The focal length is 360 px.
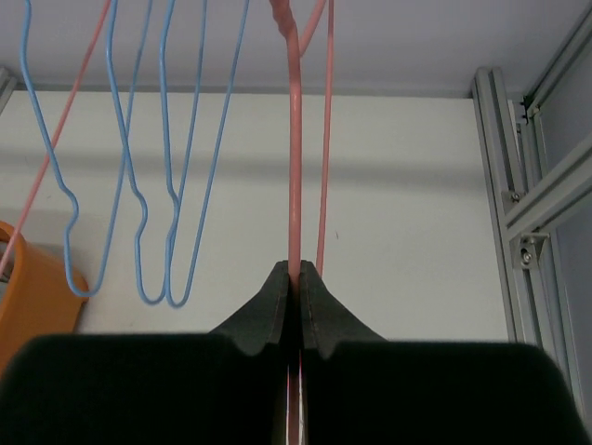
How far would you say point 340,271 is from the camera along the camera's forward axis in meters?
0.56

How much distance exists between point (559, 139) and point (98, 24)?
822 mm

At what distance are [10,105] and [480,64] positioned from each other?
3.186 ft

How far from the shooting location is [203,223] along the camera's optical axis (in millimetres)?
627

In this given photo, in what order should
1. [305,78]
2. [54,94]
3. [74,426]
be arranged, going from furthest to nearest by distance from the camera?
[54,94], [305,78], [74,426]

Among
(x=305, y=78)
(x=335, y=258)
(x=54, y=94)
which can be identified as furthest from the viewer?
(x=54, y=94)

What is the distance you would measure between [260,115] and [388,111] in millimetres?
244

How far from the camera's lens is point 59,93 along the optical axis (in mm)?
795

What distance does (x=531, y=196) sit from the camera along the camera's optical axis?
447mm

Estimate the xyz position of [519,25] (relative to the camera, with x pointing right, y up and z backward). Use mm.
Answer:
(350, 307, -563)

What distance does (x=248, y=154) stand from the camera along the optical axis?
67.3cm

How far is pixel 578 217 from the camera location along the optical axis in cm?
49.7

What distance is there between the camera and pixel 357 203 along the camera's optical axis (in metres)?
0.61

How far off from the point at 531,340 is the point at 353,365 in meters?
0.55

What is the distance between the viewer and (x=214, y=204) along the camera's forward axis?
2.096 feet

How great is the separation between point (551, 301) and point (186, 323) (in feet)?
1.75

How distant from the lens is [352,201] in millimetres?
610

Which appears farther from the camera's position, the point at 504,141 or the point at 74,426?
the point at 504,141

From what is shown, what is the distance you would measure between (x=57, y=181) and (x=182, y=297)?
35.4 cm

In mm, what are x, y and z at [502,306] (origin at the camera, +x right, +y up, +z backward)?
(297, -121, -515)

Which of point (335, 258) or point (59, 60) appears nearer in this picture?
point (335, 258)

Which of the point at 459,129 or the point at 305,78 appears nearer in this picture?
the point at 459,129

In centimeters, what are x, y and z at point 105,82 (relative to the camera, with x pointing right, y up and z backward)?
(-41.5, 30.5, -78.8)
